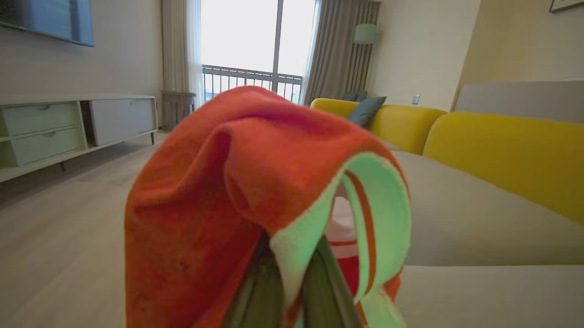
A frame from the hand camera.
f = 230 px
The point at (476, 205) and the point at (34, 168): which is further from the camera?
Answer: The point at (34, 168).
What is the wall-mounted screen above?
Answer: The low pale cabinet
Estimate the distance between the camera and the point @ (69, 127).
Answer: 139.5 centimetres.
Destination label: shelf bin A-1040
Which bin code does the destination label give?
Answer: A-1040
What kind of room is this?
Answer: A living room
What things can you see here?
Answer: A red-orange cloth held in a gripper, a sofa with yellow backs, dark cushions, a low cabinet, a wall screen, curtains and a lamp.
